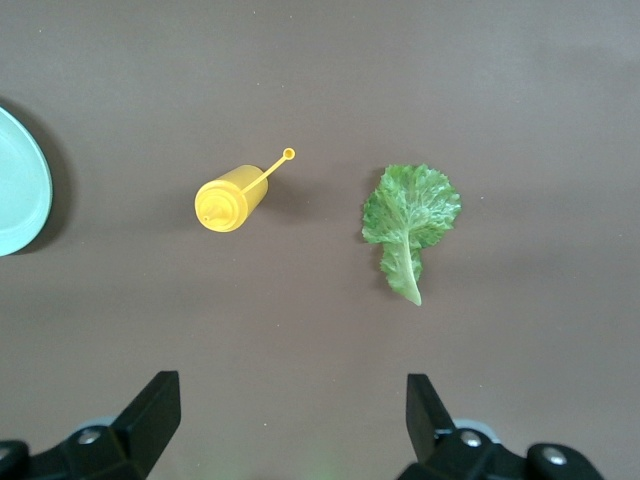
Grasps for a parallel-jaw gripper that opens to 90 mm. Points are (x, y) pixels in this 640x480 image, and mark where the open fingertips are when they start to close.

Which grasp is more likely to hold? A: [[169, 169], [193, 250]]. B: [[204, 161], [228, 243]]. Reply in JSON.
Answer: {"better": "B", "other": "misses"}

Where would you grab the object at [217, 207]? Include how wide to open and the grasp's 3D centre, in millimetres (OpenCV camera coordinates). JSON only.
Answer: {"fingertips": [[231, 166], [245, 234]], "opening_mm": 64, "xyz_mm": [-78, -37, 357]}

